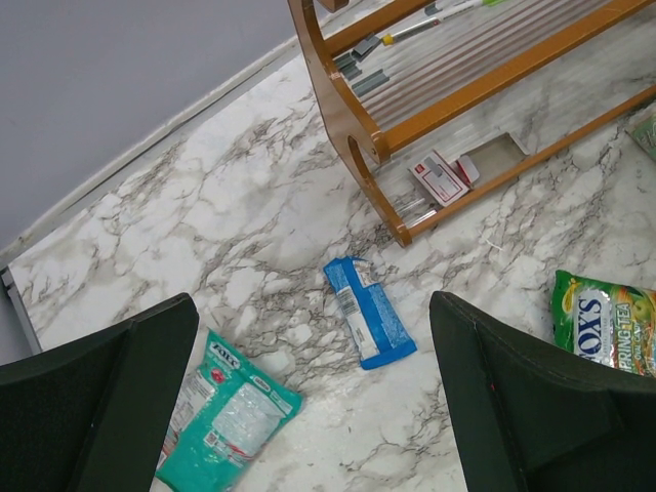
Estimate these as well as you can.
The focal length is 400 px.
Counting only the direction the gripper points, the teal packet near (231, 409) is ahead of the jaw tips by 63 millimetres.
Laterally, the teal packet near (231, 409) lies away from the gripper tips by 99 millimetres left.
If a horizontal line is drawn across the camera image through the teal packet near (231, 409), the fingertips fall above it.
